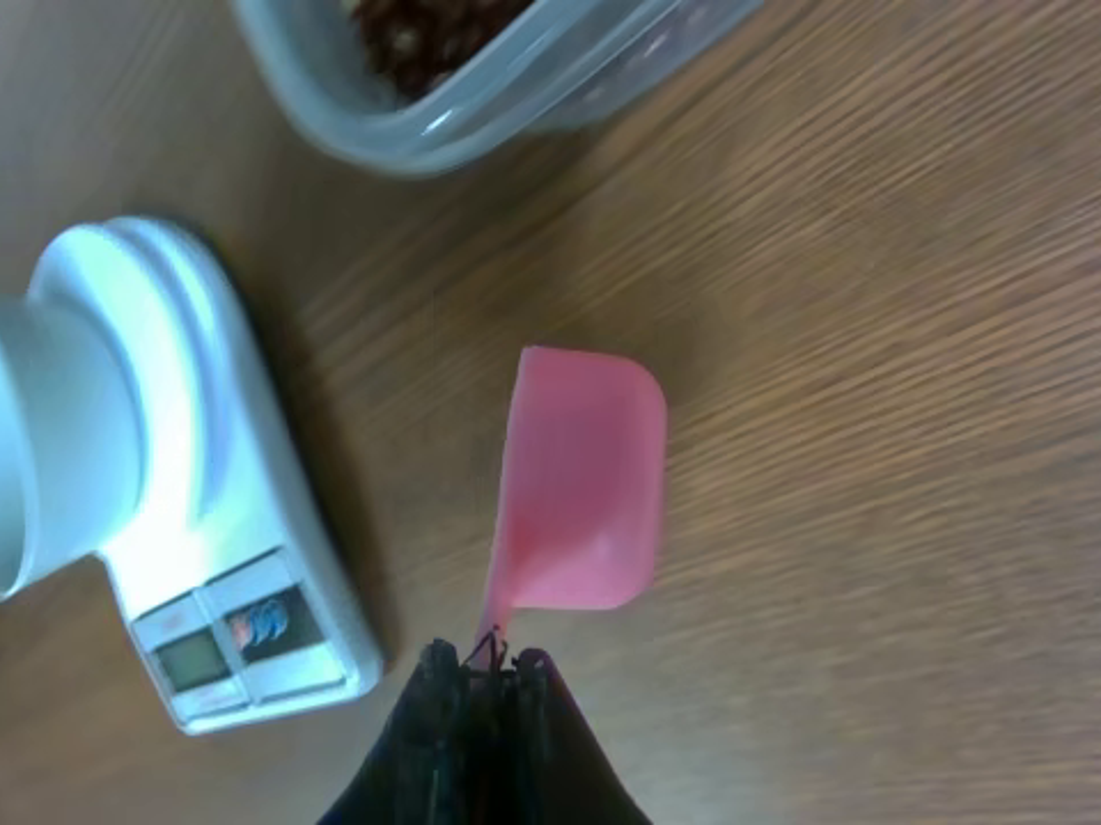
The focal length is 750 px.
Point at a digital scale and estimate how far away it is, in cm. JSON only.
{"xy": [235, 594], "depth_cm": 30.0}
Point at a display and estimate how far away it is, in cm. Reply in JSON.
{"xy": [193, 665], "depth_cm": 33.6}
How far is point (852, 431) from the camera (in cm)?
16.8
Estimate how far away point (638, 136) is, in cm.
19.0
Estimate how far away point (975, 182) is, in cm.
14.7
